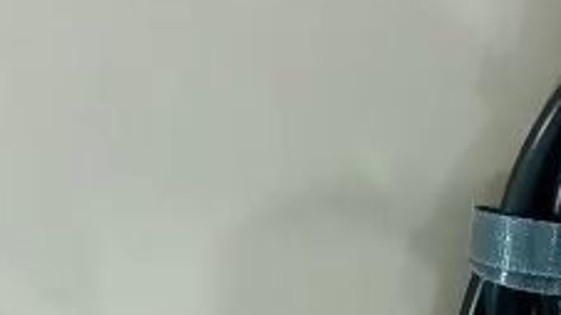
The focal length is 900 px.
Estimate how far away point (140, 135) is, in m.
0.180
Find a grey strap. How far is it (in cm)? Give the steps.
Pixel: (520, 254)
Opposite edges: (520, 288), (532, 220)
Size in pixels = √((532 - 520)² + (288 - 220)²) = 69 px
Real size ≈ 1.3 cm
Depth = focal length · real size / size in pixels = 900 · 1.3 / 69 = 17.0 cm
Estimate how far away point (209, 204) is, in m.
0.183
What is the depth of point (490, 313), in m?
0.178
